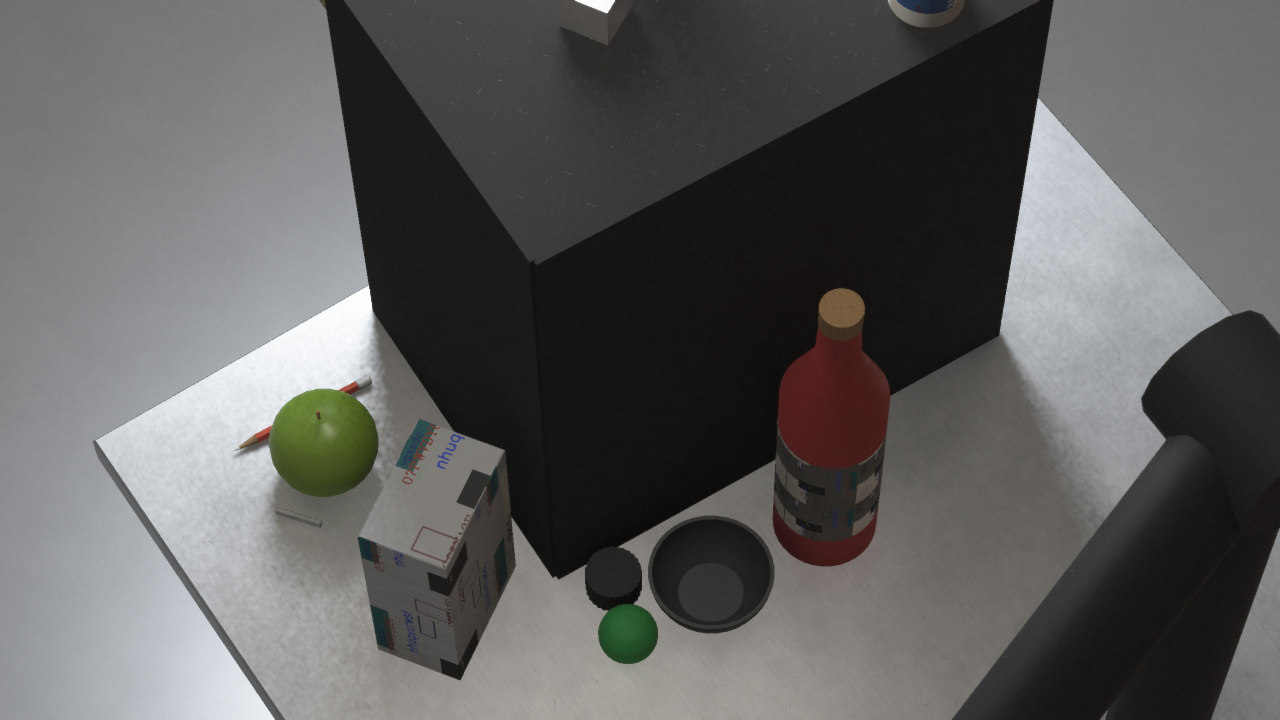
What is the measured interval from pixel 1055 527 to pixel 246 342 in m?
1.13

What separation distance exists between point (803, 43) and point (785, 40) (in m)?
0.01

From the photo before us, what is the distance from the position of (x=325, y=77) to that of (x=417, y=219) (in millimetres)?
1248

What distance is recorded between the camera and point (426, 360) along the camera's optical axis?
244.8 centimetres

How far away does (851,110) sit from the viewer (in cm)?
211.5

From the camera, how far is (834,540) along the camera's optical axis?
7.833 feet

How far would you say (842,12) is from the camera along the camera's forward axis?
2138 millimetres

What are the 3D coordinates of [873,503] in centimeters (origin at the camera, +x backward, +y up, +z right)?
(-237.5, -10.2, 16.6)

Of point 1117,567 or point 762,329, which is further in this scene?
point 762,329

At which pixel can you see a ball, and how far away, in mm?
(628, 634), 2353 mm

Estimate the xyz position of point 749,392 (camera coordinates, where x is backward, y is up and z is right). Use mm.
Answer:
(-2354, -23, 77)

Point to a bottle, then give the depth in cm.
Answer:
(831,441), 226.1 cm

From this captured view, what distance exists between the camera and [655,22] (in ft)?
7.01

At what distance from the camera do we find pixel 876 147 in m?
2.17

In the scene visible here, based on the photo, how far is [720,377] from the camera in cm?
230.9

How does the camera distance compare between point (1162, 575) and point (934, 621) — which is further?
point (934, 621)

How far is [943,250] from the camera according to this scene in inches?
92.51

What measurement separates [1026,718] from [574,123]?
550 mm

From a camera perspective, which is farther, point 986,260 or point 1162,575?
point 986,260
